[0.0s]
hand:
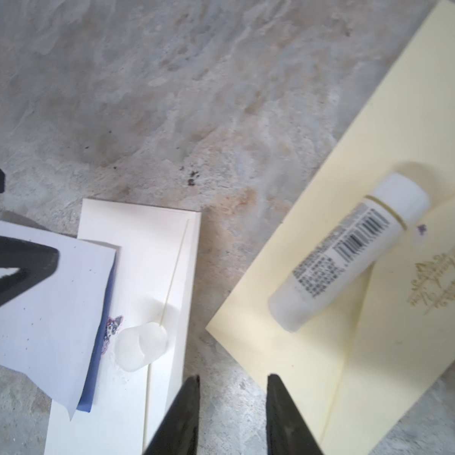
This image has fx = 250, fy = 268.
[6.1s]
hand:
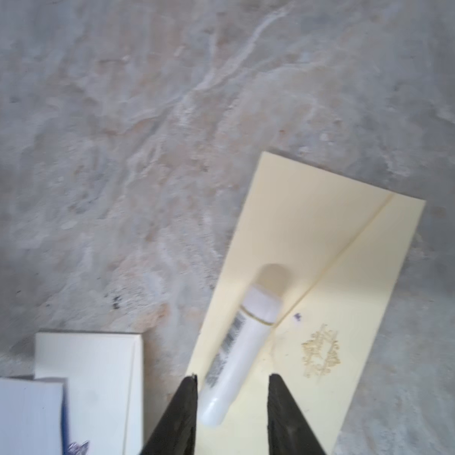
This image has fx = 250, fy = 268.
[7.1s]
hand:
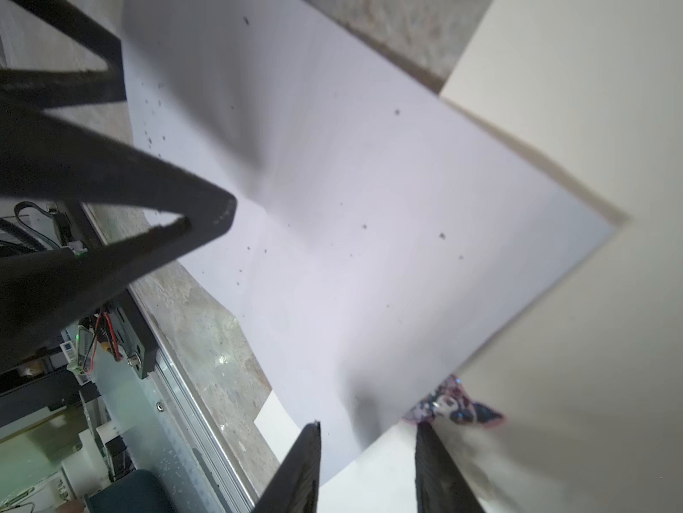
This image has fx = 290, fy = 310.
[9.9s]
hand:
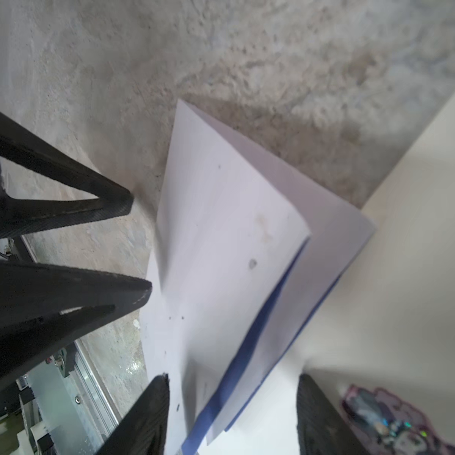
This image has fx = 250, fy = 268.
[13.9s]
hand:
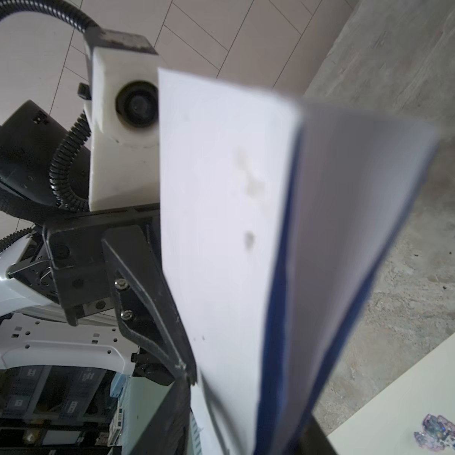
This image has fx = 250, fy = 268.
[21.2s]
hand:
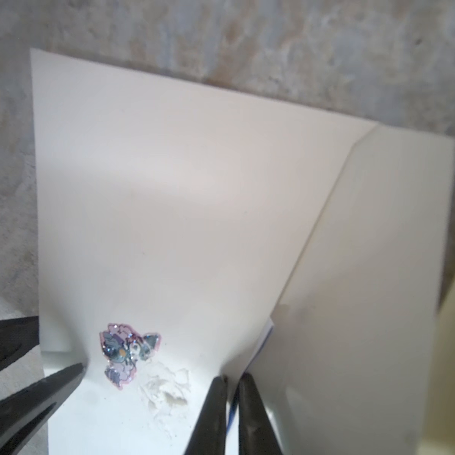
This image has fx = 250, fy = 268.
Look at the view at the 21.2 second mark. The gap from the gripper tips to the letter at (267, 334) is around 28 millimeters.
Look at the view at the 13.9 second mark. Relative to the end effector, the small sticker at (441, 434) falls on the right.
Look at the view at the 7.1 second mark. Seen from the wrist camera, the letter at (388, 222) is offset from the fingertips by 8 millimeters to the right.
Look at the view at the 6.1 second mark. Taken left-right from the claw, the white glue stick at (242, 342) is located 12 millimeters to the right.
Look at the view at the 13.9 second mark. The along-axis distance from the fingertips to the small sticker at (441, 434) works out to 54 millimeters.
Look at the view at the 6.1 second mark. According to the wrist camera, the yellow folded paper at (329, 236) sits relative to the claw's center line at 13 millimeters up.
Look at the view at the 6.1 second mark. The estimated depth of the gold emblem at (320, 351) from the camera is 172 millimeters.
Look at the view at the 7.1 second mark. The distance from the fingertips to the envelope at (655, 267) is 86 millimeters.
